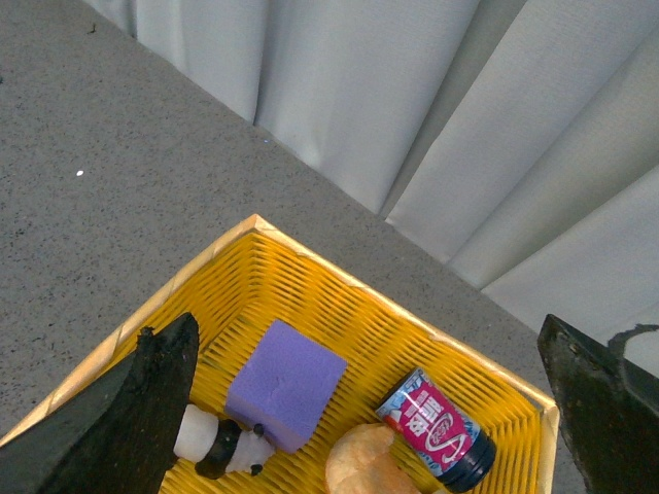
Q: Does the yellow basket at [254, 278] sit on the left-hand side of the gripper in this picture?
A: yep
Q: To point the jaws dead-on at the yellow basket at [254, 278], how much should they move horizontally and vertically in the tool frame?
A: left: 2.9 in, down: 5.0 in
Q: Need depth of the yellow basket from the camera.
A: 13.7 in
